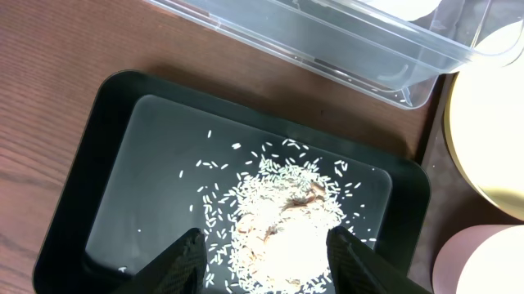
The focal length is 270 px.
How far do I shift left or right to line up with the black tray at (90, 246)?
6.0 inches left

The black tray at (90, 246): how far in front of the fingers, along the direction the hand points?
about 3.9 inches

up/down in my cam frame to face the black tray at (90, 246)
down

